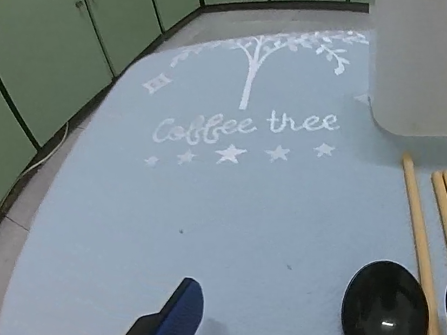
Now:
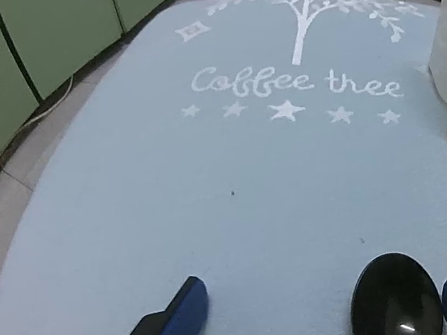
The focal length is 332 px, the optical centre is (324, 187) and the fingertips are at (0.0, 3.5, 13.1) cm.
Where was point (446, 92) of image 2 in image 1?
[381, 118]
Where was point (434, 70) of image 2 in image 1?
[371, 98]
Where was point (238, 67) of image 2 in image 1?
[192, 116]
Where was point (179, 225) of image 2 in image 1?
[142, 261]
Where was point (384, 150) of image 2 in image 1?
[316, 182]
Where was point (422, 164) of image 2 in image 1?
[352, 192]
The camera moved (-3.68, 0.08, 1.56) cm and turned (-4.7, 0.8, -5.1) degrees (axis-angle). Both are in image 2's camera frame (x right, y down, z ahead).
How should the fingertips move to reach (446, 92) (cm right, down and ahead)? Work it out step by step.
Same point in image 1: (381, 118)
Lens distortion: too large to triangulate
Depth by eye ~ 18.7 cm
Right of the camera ~ 7.4 cm
Down from the camera ~ -5.8 cm
From the fingertips = (right, down, depth) - fingertips = (7.4, -5.8, 18.7) - (0.0, 3.5, 13.1) = (7.4, -9.3, 5.6) cm
Between the fingers? no
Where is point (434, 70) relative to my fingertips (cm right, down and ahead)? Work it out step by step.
Same point in image 1: (371, 98)
Lens distortion: too large to triangulate
Depth by eye ~ 19.5 cm
Right of the camera ~ 7.0 cm
Down from the camera ~ -7.5 cm
From the fingertips = (right, down, depth) - fingertips = (7.0, -7.5, 19.5) - (0.0, 3.5, 13.1) = (7.0, -11.0, 6.4) cm
Between the fingers? no
